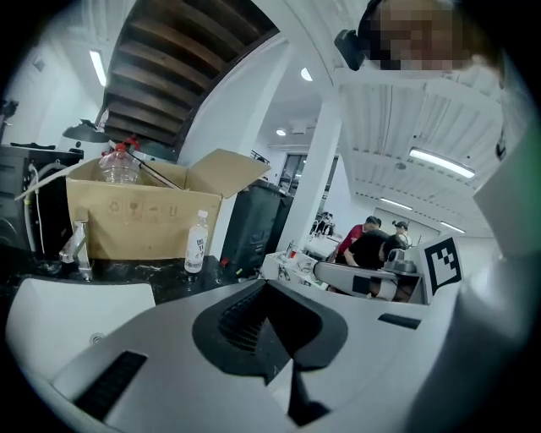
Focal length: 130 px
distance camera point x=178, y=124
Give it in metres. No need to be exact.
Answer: Close to 1.40 m.
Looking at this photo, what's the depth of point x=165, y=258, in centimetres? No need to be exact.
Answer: Looks like 40 cm.
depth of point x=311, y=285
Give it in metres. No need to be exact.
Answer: Somewhere near 0.68 m.
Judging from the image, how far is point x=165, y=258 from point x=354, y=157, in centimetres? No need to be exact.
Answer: Around 372 cm.
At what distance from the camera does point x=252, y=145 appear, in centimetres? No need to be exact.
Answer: Approximately 77 cm.
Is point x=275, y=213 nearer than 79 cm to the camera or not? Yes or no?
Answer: no
